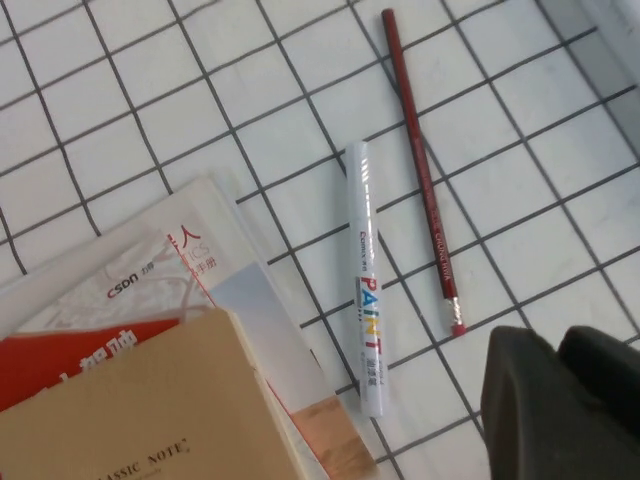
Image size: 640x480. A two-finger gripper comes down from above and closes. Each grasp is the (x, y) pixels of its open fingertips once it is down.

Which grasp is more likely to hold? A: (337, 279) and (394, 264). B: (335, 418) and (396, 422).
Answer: A

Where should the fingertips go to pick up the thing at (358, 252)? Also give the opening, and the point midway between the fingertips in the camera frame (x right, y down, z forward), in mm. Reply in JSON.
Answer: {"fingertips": [[333, 277], [401, 273]], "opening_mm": 37, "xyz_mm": [28, 14, 326]}

